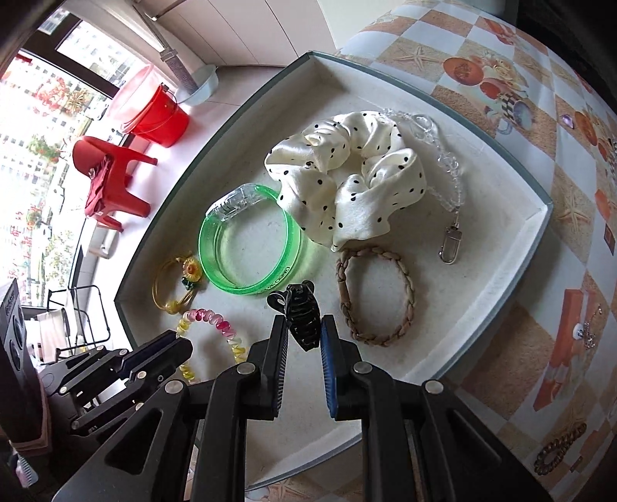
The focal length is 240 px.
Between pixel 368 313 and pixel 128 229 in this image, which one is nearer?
pixel 368 313

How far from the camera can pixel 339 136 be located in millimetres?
115

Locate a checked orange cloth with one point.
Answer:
[571,247]

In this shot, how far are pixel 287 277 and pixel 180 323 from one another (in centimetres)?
9.1

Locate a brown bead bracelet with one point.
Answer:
(559, 452)

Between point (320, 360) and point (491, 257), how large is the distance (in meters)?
0.130

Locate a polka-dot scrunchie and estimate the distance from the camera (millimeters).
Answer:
(347, 189), 103 millimeters

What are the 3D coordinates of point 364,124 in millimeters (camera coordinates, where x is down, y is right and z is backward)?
(-85, 38, -124)

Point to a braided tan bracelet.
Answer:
[376, 297]

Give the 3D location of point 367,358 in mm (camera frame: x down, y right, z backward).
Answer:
(58, 40, -134)

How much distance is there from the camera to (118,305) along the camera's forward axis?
0.587 ft

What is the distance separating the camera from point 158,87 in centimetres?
81.3

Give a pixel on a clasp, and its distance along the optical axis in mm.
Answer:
(451, 245), 122 mm

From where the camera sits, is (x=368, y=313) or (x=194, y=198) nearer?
(x=368, y=313)

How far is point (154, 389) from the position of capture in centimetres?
11.5

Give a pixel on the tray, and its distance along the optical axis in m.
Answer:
(501,278), 0.102 m

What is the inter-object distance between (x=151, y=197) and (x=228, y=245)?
4.239ft

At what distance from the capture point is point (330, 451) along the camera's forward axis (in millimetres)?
108

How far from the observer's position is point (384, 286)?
0.135 meters

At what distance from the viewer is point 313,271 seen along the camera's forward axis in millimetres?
150

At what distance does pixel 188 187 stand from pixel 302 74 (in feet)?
0.443

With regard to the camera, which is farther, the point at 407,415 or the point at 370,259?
the point at 370,259

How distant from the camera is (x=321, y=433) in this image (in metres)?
0.138
